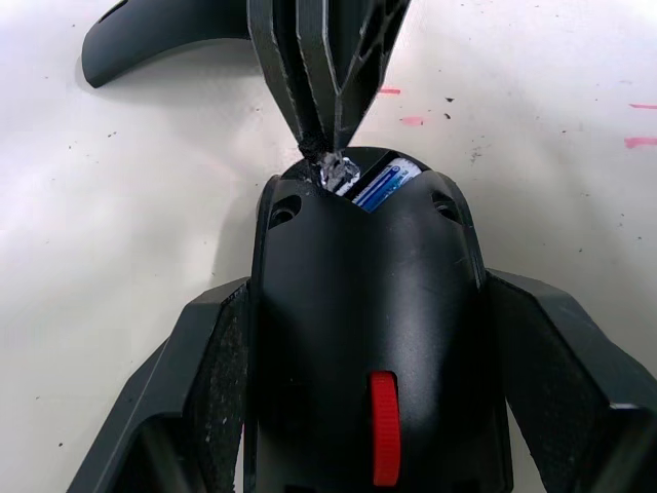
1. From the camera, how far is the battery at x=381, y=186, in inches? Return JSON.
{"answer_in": 3.9}
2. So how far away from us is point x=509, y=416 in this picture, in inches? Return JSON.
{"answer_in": 3.6}
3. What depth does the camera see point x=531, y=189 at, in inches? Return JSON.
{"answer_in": 5.3}
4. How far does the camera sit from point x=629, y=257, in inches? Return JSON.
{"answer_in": 4.7}
